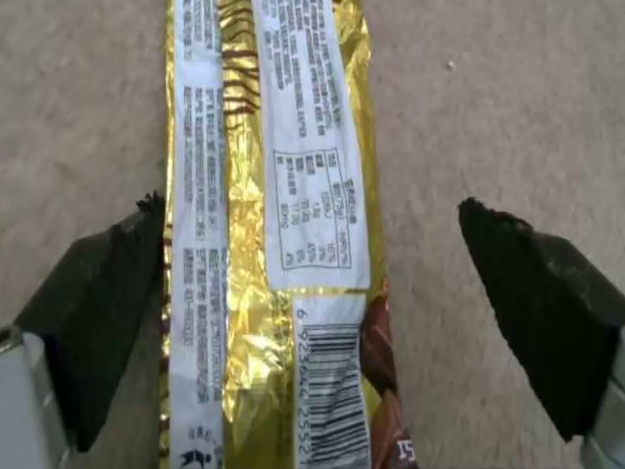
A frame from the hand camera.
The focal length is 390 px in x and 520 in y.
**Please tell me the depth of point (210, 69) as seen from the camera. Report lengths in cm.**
approximately 12.9 cm

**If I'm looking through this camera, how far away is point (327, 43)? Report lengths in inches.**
approximately 5.6 in

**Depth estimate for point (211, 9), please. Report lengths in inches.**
approximately 5.3 in

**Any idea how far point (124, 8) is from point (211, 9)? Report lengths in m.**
approximately 0.032 m

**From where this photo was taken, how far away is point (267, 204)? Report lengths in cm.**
approximately 12.5 cm

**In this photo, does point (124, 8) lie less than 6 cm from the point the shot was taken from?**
no

